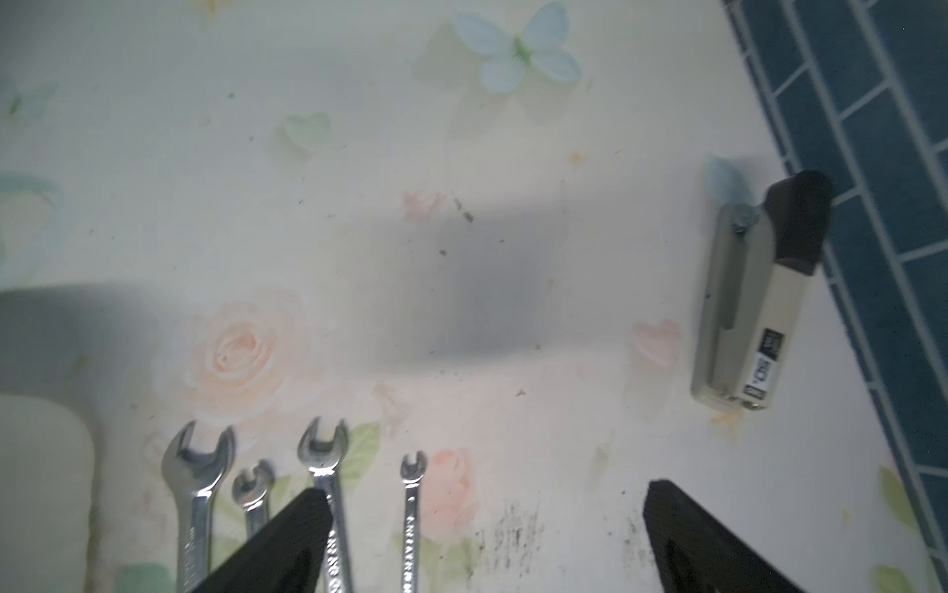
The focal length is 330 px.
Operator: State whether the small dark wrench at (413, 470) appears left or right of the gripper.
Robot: left
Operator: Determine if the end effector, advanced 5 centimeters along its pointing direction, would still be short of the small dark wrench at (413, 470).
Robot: yep
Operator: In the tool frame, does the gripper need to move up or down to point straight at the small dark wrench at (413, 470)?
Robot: down
